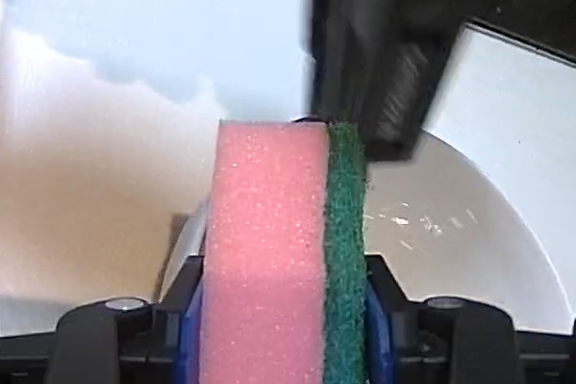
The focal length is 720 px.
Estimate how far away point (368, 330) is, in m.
0.117
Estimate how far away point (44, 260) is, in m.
0.224
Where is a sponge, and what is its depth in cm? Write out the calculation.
Location: (281, 345)
Edges: (203, 290), (363, 298)
Span in the image = √((363 − 203)² + (298 − 290)²) = 160 px
Actual span ≈ 2.8 cm
Depth = focal length × actual span ÷ span in the image = 720 × 2.8 ÷ 160 = 12.6 cm
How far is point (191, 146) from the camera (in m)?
0.282
